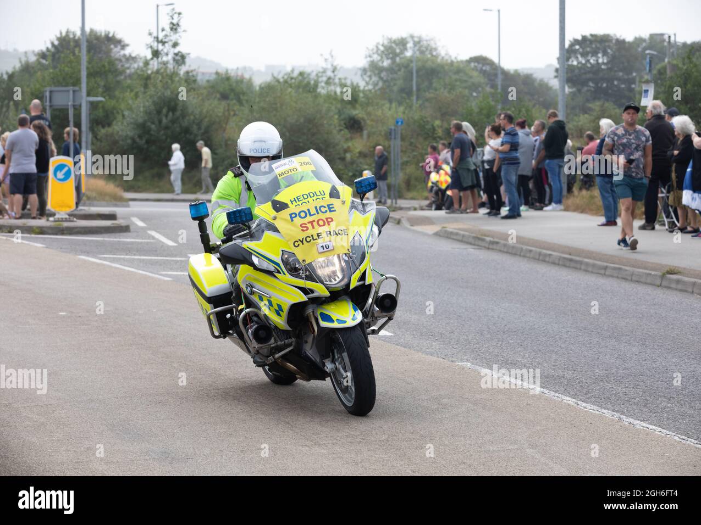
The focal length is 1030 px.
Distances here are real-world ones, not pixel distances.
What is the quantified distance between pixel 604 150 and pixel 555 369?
7.79m

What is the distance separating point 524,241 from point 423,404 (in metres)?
10.2

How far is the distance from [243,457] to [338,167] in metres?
37.6

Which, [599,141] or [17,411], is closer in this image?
[17,411]

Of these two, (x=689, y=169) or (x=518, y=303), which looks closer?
(x=518, y=303)

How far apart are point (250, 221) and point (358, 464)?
6.31ft

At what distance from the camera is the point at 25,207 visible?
22795mm

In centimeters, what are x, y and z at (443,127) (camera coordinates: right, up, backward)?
(427, 621, -4751)

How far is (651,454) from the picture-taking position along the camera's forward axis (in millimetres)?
5594

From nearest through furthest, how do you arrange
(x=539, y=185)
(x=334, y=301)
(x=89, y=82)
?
(x=334, y=301) < (x=539, y=185) < (x=89, y=82)

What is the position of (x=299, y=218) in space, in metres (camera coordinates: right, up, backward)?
(-0.31, 0.27, -6.26)

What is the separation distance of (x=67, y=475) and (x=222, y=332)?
2.00 meters

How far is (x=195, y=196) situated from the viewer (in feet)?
131

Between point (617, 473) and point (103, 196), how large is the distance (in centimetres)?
2773

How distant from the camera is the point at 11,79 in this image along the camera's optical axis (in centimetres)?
7638

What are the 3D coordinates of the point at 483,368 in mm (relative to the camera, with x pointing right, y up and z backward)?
(1025, -820, -7963)

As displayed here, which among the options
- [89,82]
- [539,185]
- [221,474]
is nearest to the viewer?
[221,474]

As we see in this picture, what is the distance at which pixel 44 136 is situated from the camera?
1991 cm

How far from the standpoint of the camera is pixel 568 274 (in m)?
13.8

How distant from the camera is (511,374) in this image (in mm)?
7722

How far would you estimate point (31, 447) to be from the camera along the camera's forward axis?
5738mm

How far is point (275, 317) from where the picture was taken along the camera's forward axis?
6.38 m
